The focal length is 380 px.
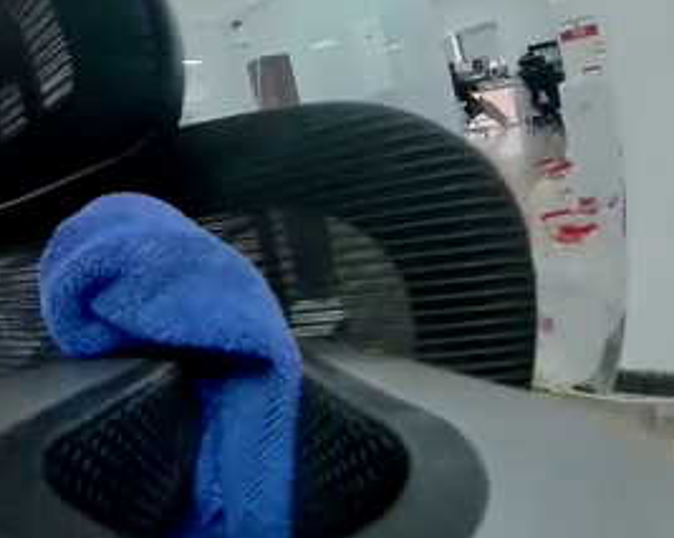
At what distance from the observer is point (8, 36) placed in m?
0.094

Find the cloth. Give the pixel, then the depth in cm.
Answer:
(251, 438), 9.8 cm

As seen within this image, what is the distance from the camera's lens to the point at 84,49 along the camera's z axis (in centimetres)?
8.7

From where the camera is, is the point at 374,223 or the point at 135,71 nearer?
the point at 135,71

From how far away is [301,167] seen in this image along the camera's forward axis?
0.127 metres

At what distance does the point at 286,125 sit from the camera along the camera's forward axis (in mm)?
122

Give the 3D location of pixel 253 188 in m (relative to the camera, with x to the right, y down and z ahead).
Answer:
(-0.029, -0.028, 0.130)

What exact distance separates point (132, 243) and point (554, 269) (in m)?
1.350

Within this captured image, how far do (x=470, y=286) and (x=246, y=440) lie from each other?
8.0cm

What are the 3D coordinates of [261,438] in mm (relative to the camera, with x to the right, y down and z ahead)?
(-17, 43, 98)

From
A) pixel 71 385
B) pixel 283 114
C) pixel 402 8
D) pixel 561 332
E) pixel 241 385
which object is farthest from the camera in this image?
pixel 402 8

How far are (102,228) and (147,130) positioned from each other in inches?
1.35

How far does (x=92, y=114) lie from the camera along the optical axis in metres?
0.099

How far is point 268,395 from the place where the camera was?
0.096 m

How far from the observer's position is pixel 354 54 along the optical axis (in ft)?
10.152

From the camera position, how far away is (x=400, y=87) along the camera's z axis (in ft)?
9.959

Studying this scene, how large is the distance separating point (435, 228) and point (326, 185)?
0.125ft

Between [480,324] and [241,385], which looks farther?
[480,324]
